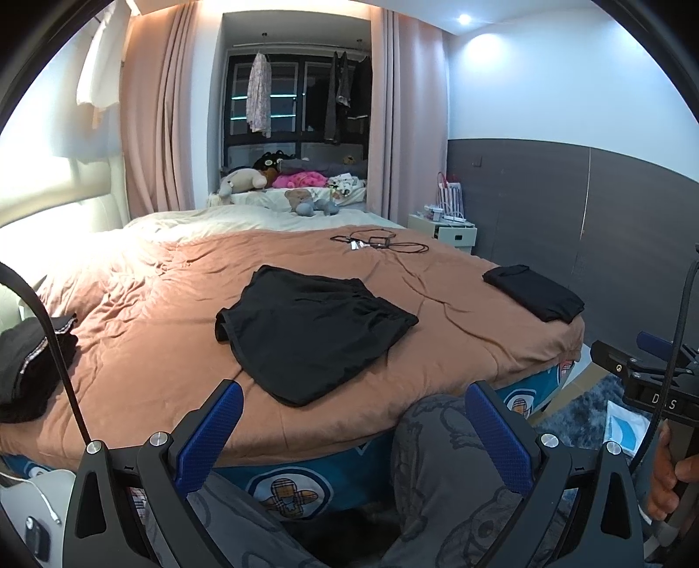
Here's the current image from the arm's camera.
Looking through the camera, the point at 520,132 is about 123 cm away.
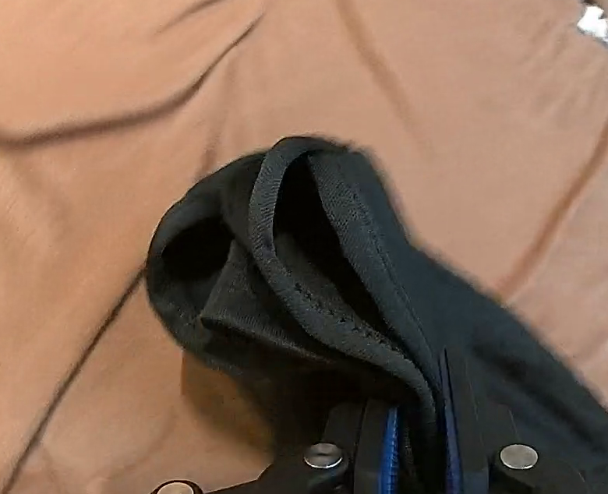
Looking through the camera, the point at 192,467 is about 15 cm away.
